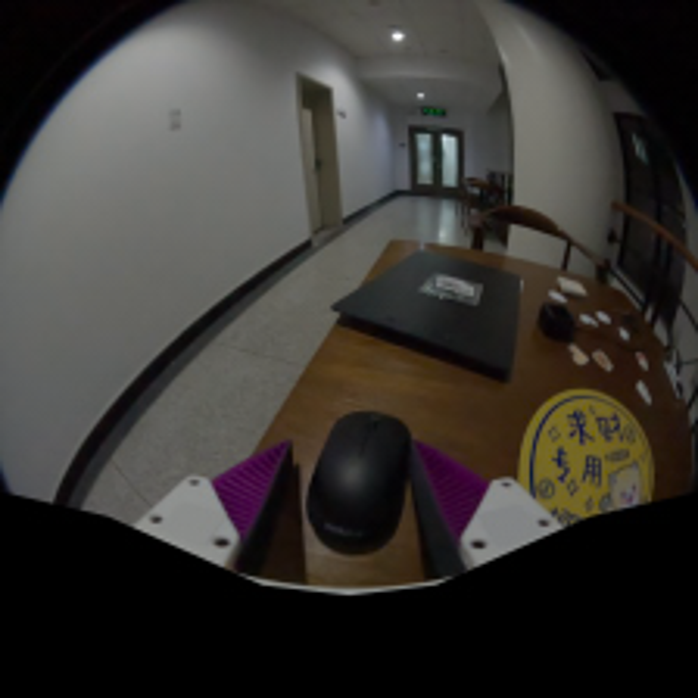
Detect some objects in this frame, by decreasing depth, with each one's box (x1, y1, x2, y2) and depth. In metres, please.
glass double door: [411, 128, 464, 196], 5.113 m
wooden chair: [474, 206, 608, 284], 1.037 m
black laptop: [333, 249, 520, 380], 0.327 m
small black round object: [539, 302, 576, 343], 0.285 m

